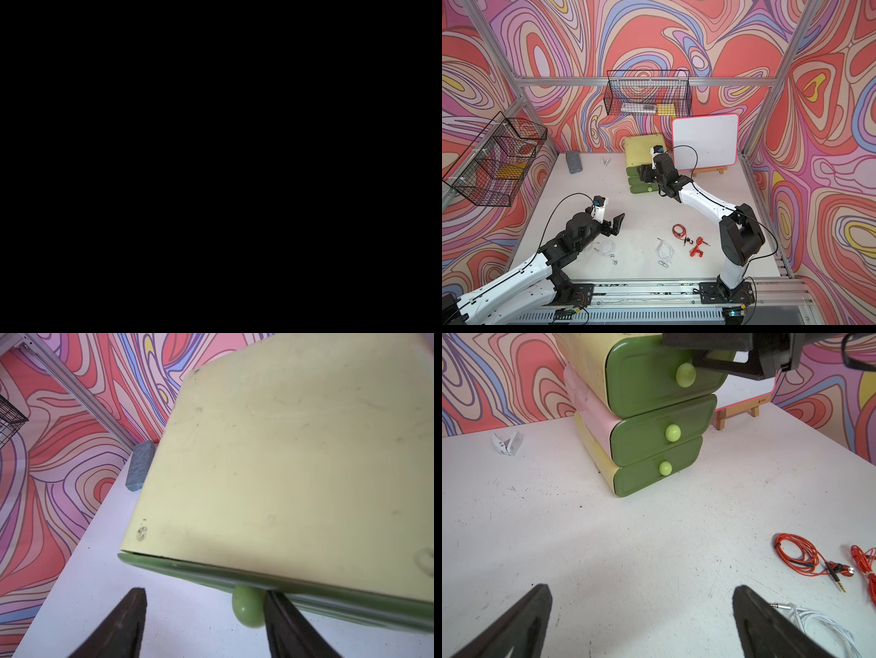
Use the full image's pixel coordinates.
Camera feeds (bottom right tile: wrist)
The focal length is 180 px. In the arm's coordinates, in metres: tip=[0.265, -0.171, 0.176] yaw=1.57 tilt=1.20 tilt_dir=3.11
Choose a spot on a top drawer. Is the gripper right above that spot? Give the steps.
Top drawer: at (655, 374)
Spot straight below the gripper: (636, 635)
Gap right in the image ≈ 0.009 m
Gap up in the image ≈ 0.204 m
Image right, in the arm's axes = (cos(yaw), sin(yaw)) = (cos(1.57), sin(1.57)) = (0.001, 1.000)
Image up, in the arm's axes = (-sin(yaw), cos(yaw)) = (-1.000, 0.001)
Move = gap right × image right + gap up × image up = 0.009 × (0.001, 1.000) + 0.204 × (-1.000, 0.001) = (-0.204, 0.009) m
New position = tip + move = (0.265, -0.171) + (-0.204, 0.009) = (0.061, -0.162) m
Length of the move = √((-0.204)² + 0.009²) = 0.204 m
Lined up (within 0.02 m)? 0.204 ≥ 0.02, so no
